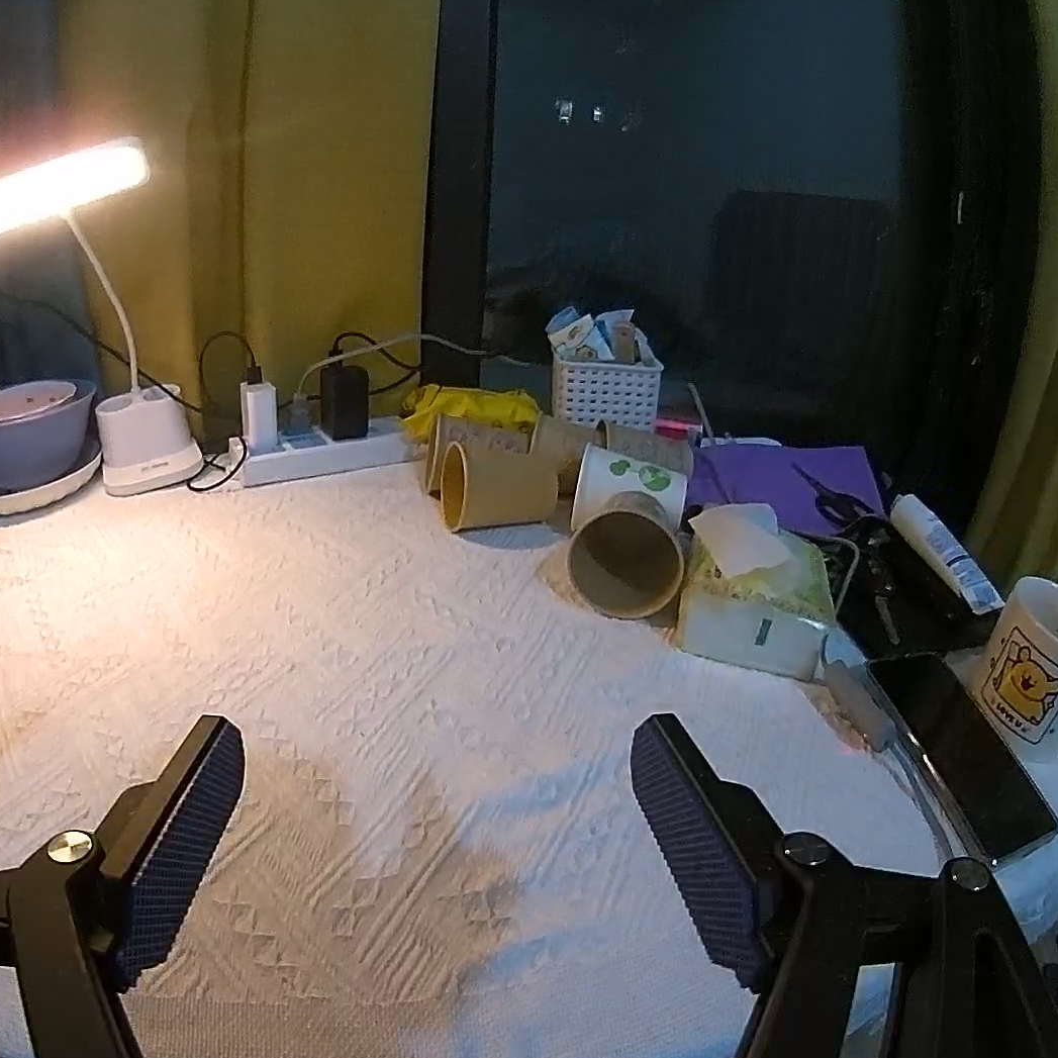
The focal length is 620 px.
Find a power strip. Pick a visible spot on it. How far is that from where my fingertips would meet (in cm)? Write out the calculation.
Where the fingertips would meet: pixel (443, 726), depth ≈ 12.9 cm
Power strip: pixel (313, 451), depth ≈ 57.0 cm
Forward = object depth - fingertip depth = 57.0 - 12.9 = 44.1 cm
Right of the fingertips ≈ -11.8 cm
Down from the fingertips ≈ -13.4 cm
Straight-line distance = √(forward² + right² + down²) = √(44.1² + (-11.8)² + (-13.4)²) = 47.6 cm
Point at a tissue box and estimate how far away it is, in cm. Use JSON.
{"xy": [768, 619], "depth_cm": 31.7}
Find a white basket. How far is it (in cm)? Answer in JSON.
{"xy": [588, 392], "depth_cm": 54.2}
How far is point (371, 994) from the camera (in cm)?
18.1
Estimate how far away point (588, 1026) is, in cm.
16.9
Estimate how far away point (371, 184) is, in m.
0.500
